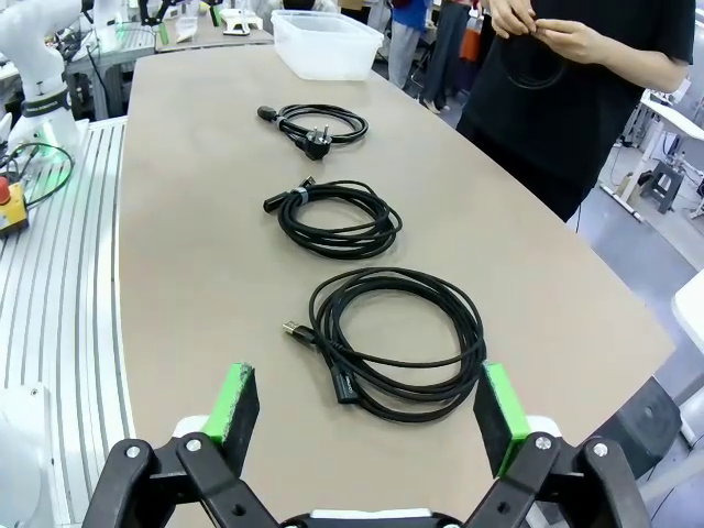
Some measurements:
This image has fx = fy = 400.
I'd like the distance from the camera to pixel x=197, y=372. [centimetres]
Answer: about 29.8 centimetres
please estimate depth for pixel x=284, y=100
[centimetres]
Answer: about 71.0 centimetres
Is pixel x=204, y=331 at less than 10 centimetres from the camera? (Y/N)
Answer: N
